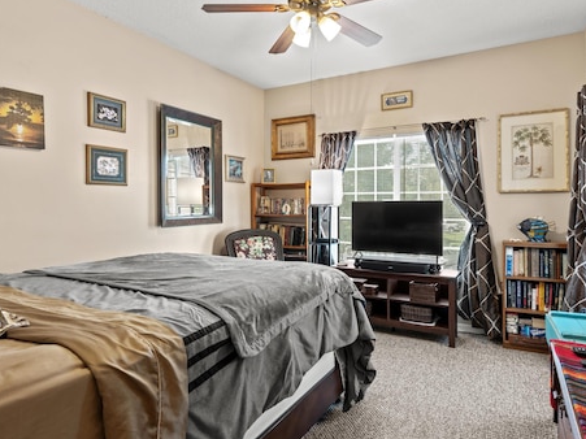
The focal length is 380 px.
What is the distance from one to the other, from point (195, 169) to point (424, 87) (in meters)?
2.49

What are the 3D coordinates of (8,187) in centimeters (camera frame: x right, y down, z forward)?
(-180, -20, 249)

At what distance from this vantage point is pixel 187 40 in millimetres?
3465

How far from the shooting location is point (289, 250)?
4524mm

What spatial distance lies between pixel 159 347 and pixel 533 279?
10.7 feet

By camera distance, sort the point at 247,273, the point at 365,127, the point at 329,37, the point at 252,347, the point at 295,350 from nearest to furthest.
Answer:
the point at 252,347
the point at 295,350
the point at 247,273
the point at 329,37
the point at 365,127

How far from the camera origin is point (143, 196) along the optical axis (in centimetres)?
340

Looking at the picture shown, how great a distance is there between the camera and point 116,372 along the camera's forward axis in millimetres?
966

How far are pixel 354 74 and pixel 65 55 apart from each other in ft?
9.20

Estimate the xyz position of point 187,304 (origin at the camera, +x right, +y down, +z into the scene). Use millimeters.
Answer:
(-396, 320, 1471)

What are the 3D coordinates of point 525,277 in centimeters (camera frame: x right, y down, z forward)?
(201, 50, 328)

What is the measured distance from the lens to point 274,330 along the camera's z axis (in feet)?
5.29

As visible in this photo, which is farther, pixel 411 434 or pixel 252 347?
pixel 411 434

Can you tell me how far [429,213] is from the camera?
366 centimetres

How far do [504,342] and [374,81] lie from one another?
289 cm

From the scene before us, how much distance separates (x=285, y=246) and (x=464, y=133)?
7.41ft

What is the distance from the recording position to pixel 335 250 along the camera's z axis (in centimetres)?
451

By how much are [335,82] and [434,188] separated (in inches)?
65.3

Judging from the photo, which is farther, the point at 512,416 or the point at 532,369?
the point at 532,369

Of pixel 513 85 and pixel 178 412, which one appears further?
pixel 513 85

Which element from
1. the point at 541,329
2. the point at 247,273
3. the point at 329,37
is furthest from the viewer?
the point at 541,329

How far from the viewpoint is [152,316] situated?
1.33 m

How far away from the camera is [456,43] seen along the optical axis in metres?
3.46
